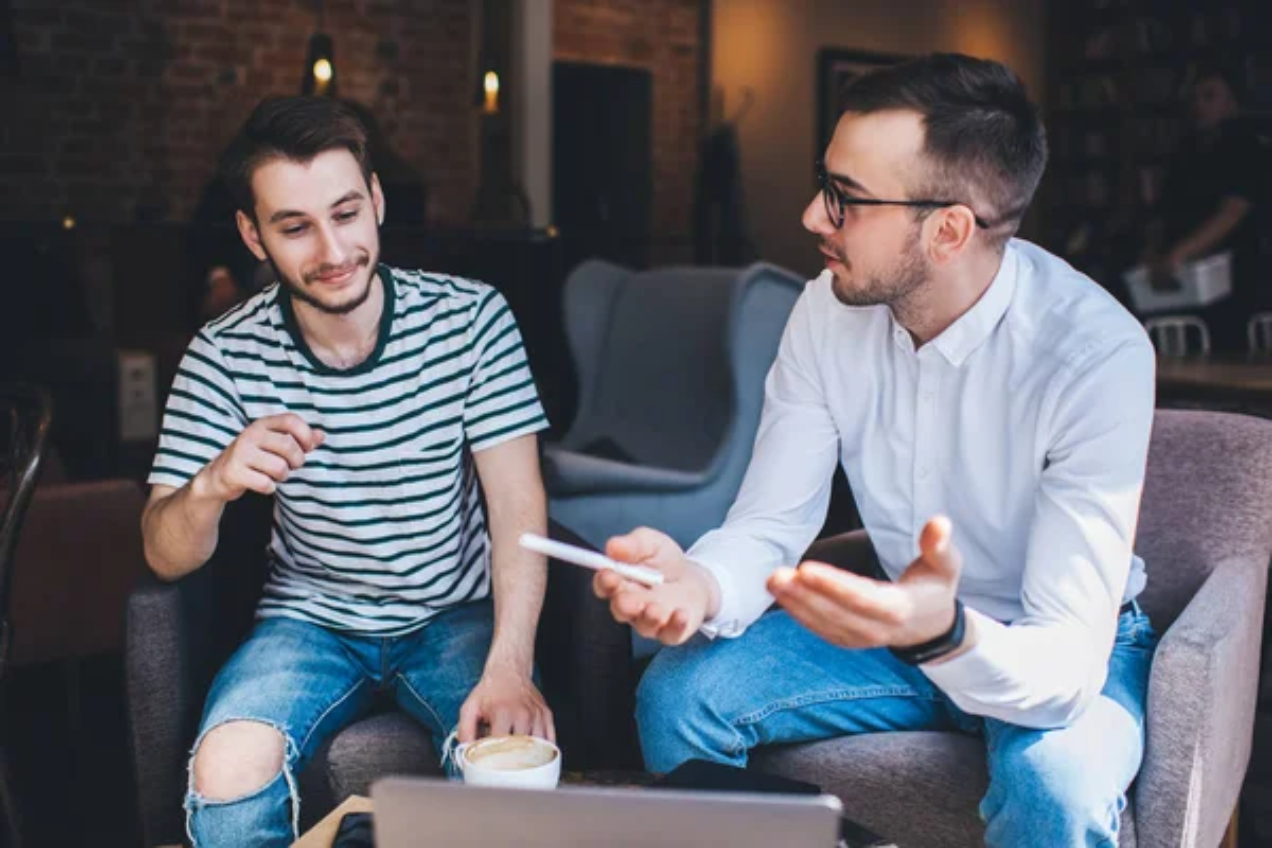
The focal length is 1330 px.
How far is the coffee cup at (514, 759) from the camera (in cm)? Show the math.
Edges: (454, 757), (561, 762)
Physical span ~ 10.3 cm
Span in pixels = sqrt((561 - 454)**2 + (762 - 757)**2) = 107 px
Distance = focal length * physical span / span in pixels = 1330 * 10.3 / 107 = 128.0 cm
